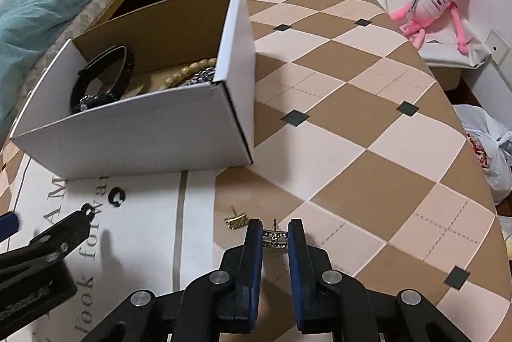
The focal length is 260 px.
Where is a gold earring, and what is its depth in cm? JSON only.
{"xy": [275, 237], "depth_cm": 13.3}
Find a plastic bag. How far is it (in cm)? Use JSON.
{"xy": [489, 149], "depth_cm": 40.7}
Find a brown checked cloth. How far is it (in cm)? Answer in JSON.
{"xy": [360, 136], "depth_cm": 16.1}
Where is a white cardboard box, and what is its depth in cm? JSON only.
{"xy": [143, 136], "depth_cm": 12.8}
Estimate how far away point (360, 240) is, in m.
0.129
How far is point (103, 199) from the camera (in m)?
0.161
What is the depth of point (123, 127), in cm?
11.9
